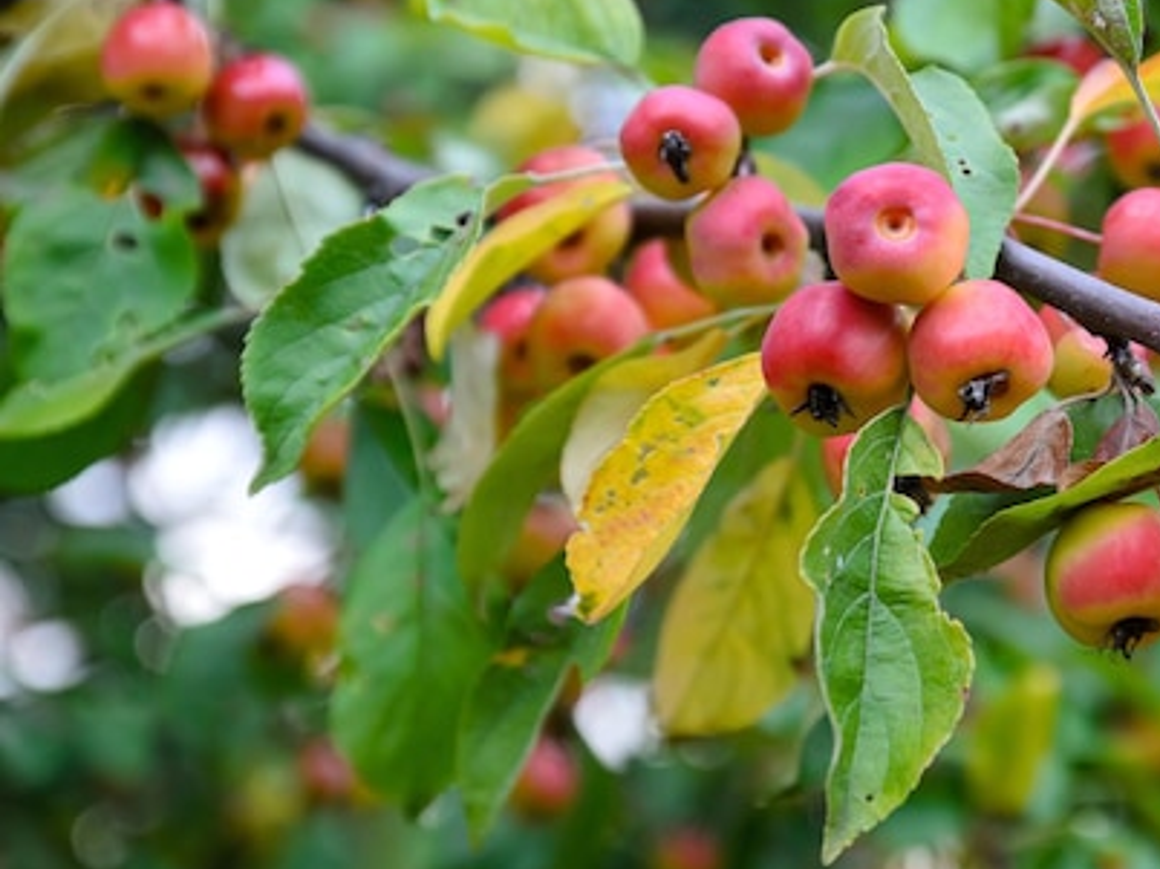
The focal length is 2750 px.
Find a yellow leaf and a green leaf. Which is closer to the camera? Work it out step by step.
Yellow leaf: at (740, 613), depth: about 55.4 cm
Green leaf: at (884, 636), depth: about 42.2 cm
Comparison: 42.2 < 55.4
Closer: green leaf
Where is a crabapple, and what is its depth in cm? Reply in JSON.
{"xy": [1121, 575], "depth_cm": 42.7}
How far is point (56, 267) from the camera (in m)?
0.593
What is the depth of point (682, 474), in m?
0.460
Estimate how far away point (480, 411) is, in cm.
56.2
